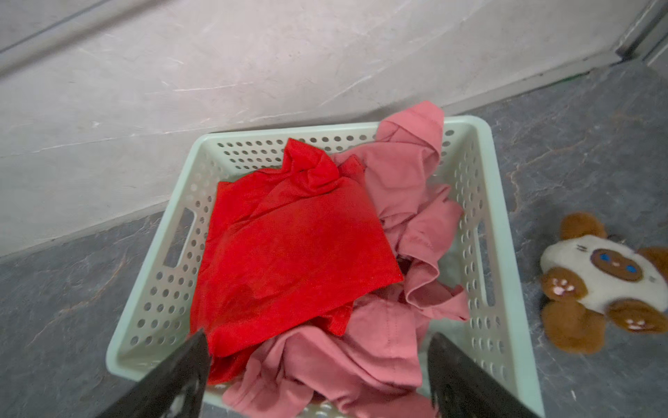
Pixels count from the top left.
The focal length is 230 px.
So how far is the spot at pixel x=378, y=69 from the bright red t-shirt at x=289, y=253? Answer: roughly 23.4 centimetres
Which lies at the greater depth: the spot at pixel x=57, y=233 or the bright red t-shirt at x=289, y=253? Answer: the spot at pixel x=57, y=233
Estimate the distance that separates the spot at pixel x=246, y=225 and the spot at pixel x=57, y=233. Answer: roughly 42.6 centimetres
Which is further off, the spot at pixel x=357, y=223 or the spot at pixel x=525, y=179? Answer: the spot at pixel x=525, y=179
